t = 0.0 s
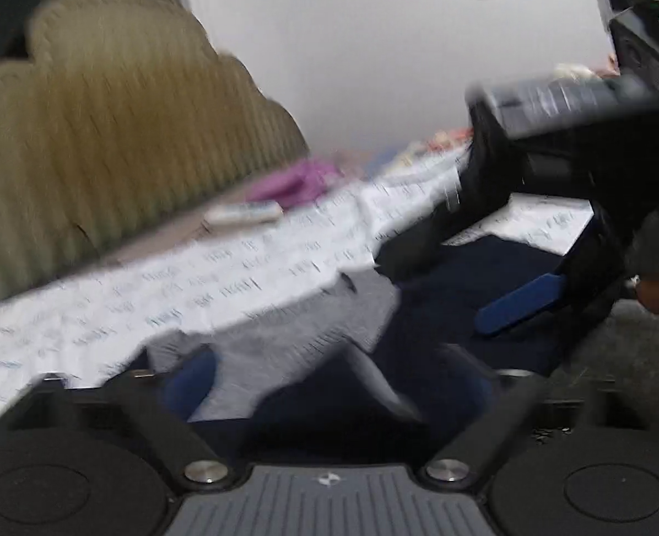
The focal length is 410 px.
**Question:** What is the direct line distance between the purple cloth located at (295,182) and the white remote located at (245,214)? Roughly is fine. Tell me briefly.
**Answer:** Approximately 6 inches.

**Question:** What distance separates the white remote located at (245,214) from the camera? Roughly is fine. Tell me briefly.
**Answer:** The white remote located at (245,214) sits about 33 inches away.

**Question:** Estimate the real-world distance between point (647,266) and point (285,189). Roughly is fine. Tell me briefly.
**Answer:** It's about 33 inches.

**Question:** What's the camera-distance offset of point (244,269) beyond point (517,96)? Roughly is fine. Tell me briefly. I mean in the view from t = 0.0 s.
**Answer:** Approximately 12 inches.

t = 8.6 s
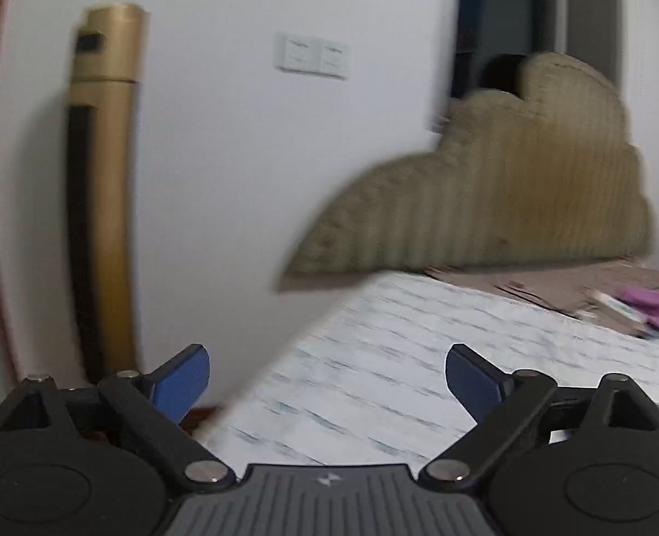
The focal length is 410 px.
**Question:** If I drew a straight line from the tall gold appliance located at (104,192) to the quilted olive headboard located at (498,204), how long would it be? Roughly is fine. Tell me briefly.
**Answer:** Roughly 41 inches.

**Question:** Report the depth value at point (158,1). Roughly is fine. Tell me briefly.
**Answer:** Roughly 27 inches.

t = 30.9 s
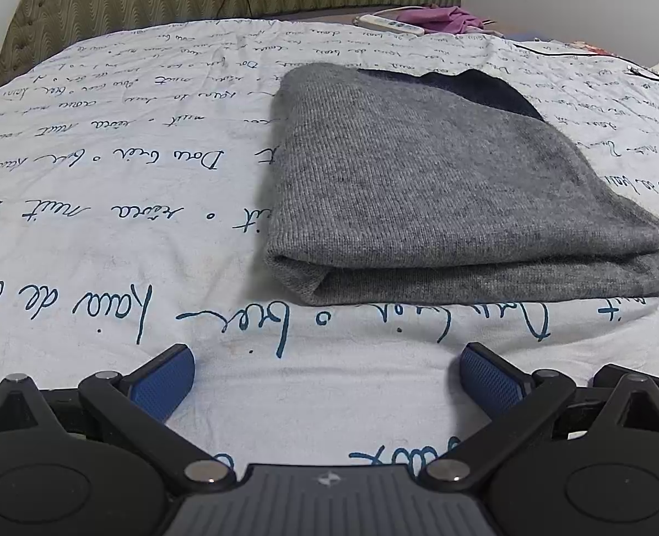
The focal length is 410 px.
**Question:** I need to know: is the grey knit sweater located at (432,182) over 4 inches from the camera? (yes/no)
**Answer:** Yes

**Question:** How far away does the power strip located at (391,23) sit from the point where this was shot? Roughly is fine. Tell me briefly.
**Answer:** It's roughly 34 inches from the lens.

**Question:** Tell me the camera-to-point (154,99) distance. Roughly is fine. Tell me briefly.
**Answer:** 13 inches.

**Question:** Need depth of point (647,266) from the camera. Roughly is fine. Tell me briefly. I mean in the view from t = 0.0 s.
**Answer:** It's 5 inches away.

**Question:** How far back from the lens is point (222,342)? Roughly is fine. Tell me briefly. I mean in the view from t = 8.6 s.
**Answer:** About 40 inches from the camera.

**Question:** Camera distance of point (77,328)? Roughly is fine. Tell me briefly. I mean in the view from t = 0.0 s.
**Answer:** Approximately 14 inches.

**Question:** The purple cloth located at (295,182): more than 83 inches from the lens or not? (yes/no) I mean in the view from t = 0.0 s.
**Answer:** No

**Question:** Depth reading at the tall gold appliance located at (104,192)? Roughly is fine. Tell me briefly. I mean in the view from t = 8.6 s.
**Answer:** I'd estimate 23 inches.

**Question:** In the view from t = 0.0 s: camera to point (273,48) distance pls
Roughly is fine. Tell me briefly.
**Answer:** 75 inches.

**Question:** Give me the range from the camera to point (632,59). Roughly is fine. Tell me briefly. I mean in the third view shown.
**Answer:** Looks like 55 inches.

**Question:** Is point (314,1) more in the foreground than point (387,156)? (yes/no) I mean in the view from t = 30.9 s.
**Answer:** No

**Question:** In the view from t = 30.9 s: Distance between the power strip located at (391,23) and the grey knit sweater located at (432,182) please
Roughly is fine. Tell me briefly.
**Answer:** About 36 inches.

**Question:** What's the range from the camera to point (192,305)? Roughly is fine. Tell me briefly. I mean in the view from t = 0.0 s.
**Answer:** I'd say 14 inches.

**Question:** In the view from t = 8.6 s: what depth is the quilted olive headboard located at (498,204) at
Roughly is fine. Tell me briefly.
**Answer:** Its depth is about 46 inches.

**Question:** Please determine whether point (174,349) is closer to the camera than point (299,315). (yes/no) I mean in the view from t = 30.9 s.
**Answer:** Yes

